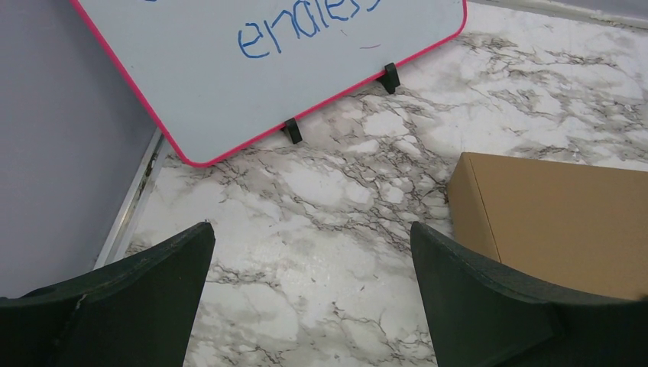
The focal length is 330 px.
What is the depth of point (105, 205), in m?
0.408
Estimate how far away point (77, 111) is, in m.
0.341
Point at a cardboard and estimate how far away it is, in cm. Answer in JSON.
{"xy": [549, 217], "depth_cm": 31.1}
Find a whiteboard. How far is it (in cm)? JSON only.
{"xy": [232, 65], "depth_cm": 35.7}
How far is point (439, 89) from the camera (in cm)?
45.9
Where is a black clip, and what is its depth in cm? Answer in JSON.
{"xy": [291, 129], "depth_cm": 40.2}
